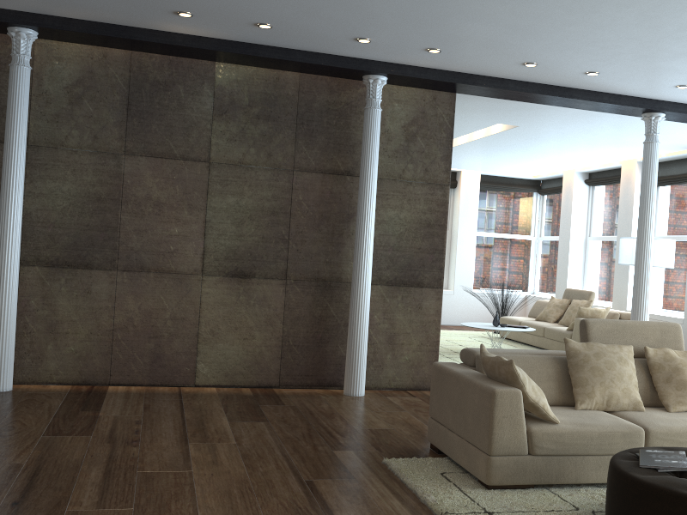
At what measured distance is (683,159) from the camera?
36.1 feet

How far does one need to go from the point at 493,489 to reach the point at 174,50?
4411 mm

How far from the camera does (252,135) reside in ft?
22.6

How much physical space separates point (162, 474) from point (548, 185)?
39.8 feet

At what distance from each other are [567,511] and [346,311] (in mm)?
3503

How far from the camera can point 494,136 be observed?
10270 mm

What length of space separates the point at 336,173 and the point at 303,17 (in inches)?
70.3

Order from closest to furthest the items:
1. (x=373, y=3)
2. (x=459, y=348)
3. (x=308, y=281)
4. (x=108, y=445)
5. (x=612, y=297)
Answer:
(x=108, y=445), (x=373, y=3), (x=308, y=281), (x=459, y=348), (x=612, y=297)

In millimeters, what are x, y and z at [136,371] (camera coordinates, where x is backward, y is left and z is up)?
(-6723, 1803, -991)

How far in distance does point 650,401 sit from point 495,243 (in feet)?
33.6

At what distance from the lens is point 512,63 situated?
6471 millimetres

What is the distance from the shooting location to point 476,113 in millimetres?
8796

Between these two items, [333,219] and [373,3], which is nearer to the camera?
[373,3]

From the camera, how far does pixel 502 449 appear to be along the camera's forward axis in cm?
421

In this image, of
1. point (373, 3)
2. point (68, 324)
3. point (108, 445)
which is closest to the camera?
point (108, 445)

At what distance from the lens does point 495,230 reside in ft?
49.8

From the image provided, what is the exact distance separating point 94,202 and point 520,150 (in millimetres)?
6903

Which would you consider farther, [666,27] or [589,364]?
[666,27]

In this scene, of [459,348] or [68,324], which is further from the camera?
[459,348]

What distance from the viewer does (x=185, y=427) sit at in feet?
17.6

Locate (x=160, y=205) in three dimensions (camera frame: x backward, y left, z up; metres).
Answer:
(-6.74, 1.60, 0.45)

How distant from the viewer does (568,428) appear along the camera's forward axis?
14.2ft

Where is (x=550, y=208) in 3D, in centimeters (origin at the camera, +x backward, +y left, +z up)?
(-1502, -412, 98)
